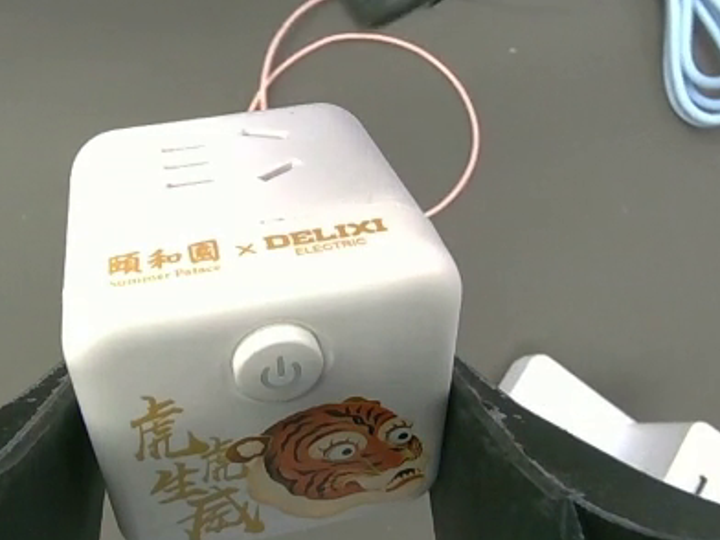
Give me the width of the power button, please. Tell me briefly.
Answer:
Maybe 1.2 cm.
What's the depth of the power button in this frame? Tell me briefly.
Answer:
Depth: 9.7 cm.
